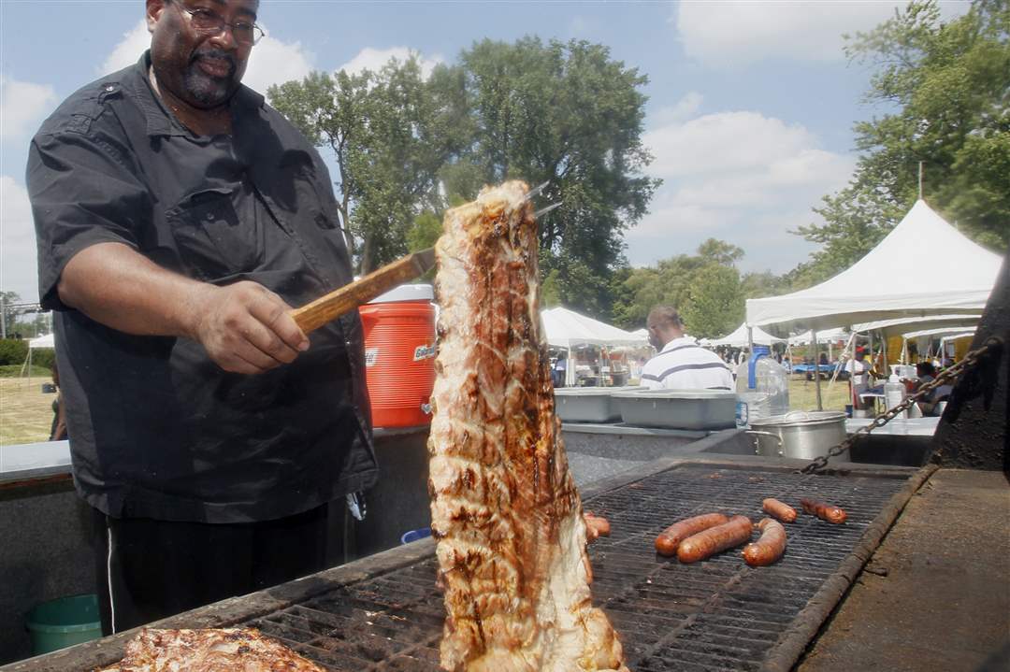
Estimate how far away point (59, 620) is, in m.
3.283
